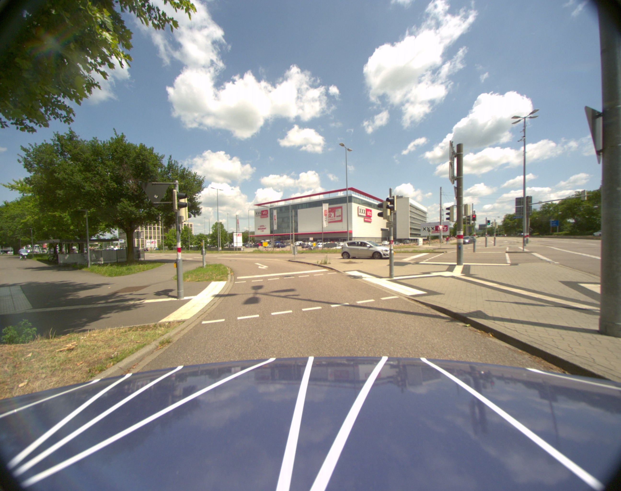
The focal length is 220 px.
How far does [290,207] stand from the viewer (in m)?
63.2

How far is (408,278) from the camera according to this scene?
922 centimetres

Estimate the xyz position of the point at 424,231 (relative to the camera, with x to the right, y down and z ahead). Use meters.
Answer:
(36.68, -5.45, 71.00)

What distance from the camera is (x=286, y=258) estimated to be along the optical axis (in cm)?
2247

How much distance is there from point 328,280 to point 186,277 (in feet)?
23.7

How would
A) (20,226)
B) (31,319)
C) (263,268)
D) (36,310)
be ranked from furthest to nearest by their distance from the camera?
(20,226) → (263,268) → (36,310) → (31,319)

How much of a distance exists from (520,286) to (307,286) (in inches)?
275

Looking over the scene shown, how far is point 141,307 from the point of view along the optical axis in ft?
21.0

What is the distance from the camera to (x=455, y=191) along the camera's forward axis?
1111 centimetres

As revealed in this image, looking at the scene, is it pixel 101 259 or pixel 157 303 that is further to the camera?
pixel 101 259

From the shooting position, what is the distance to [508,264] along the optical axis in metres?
11.9

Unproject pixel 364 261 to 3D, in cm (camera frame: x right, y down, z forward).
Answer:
(409, 102, 1697)

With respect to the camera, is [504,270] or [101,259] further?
[101,259]

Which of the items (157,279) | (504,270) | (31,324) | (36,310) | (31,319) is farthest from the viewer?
(157,279)

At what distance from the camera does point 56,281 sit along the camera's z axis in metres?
12.3

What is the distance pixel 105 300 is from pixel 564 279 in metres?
15.5

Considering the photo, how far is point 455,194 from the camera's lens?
11.1 m

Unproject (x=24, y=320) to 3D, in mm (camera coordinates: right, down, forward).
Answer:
(-7462, 1875, 5656)

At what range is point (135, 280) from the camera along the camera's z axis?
466 inches

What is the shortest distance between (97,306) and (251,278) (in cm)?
560

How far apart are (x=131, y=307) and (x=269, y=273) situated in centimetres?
676

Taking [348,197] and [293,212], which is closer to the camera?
[348,197]

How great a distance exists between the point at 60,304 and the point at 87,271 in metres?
12.7
